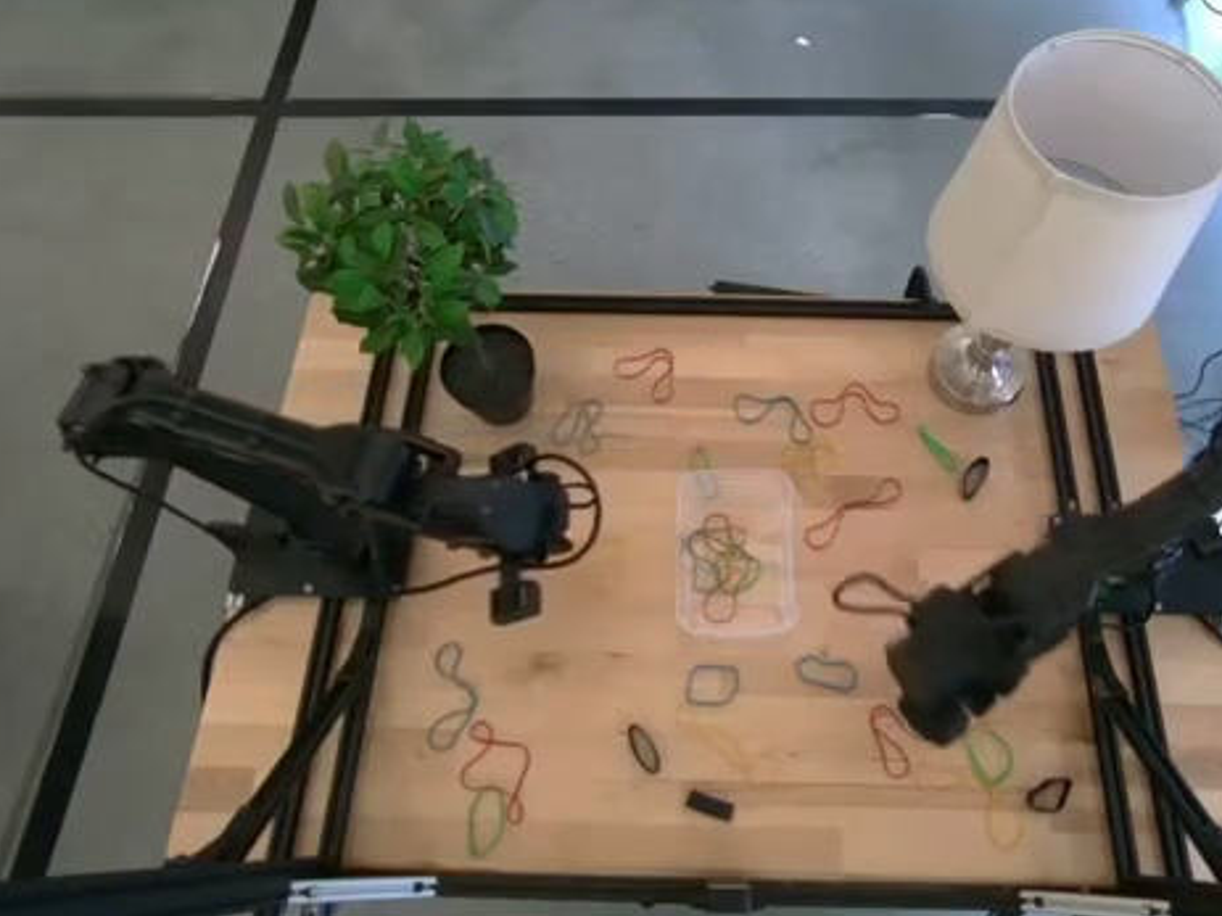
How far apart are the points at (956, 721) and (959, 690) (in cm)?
3.4
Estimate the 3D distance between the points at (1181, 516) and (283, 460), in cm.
71.8
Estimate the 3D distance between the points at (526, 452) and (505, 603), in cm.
15.4
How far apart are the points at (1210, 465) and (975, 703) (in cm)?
31.3
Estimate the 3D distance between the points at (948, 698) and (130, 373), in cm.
79.8
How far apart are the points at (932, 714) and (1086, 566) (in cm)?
22.2
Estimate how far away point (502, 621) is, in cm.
80.1
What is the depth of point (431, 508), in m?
0.712
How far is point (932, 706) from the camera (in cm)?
79.9
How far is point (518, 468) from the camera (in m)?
0.849
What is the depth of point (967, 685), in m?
0.814
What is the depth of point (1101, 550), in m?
0.665
